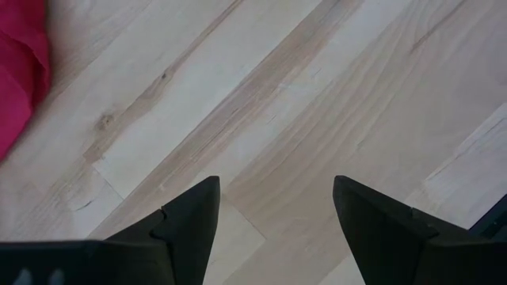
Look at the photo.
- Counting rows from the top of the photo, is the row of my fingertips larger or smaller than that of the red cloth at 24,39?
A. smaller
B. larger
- B
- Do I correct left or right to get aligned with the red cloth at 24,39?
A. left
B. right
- A
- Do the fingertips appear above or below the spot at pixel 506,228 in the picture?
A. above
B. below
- A
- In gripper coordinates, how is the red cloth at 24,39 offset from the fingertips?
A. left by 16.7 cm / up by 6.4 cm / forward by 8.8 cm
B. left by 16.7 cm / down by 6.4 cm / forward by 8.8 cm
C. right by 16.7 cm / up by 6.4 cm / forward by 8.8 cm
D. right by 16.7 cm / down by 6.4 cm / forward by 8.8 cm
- A
